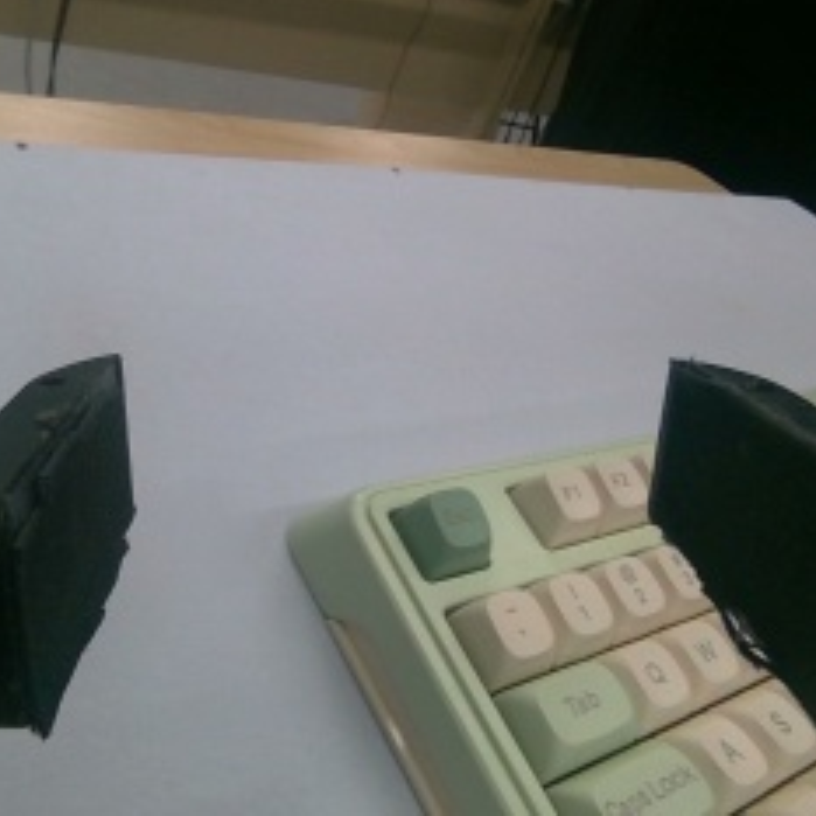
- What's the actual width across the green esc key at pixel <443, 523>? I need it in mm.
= 19
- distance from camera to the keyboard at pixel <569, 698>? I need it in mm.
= 151
